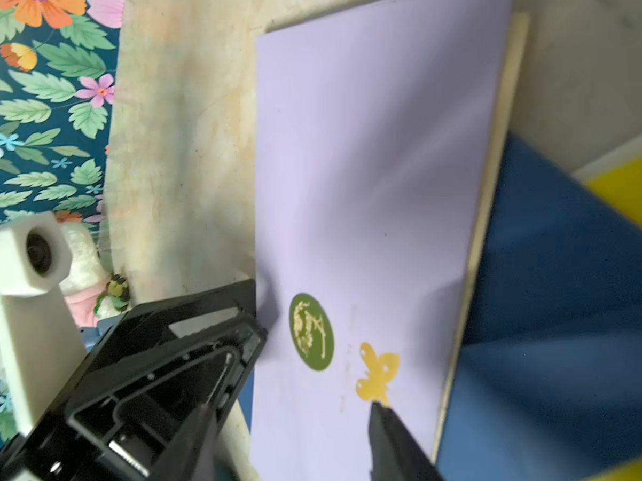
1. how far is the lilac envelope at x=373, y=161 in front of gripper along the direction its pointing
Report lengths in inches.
About 2.1 inches.
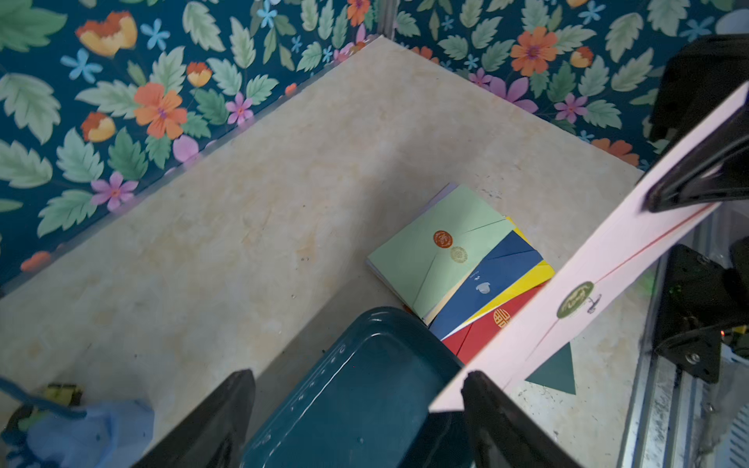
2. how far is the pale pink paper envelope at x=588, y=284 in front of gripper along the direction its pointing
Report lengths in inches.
About 2.9 inches.
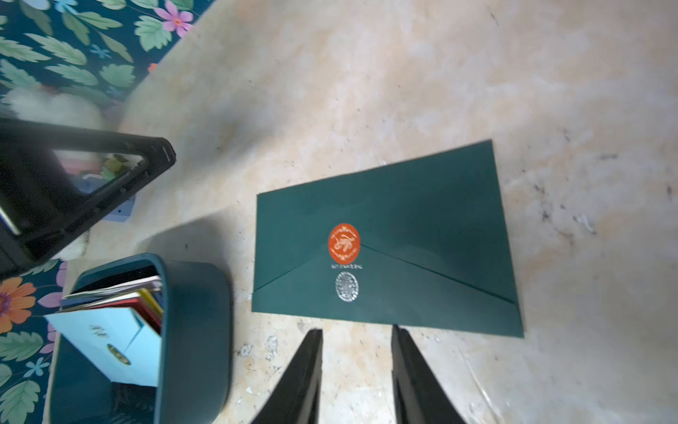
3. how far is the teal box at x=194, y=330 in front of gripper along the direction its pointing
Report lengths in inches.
About 2.8 inches.
